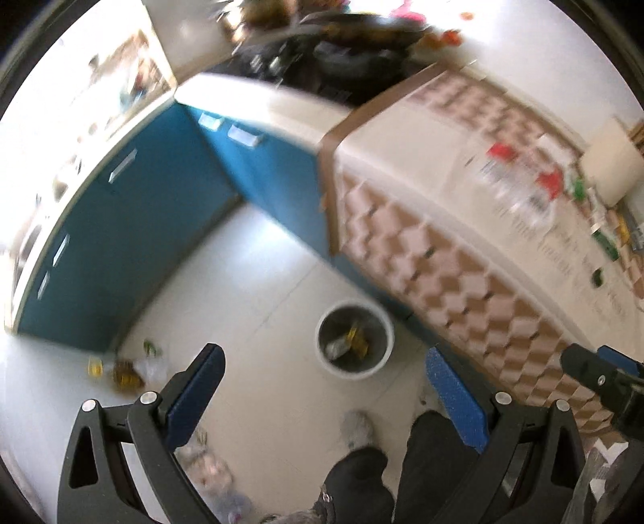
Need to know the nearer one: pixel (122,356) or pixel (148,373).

Pixel (148,373).

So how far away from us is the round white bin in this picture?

Roughly 84.1 cm.

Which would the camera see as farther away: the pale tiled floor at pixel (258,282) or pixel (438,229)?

The pale tiled floor at pixel (258,282).

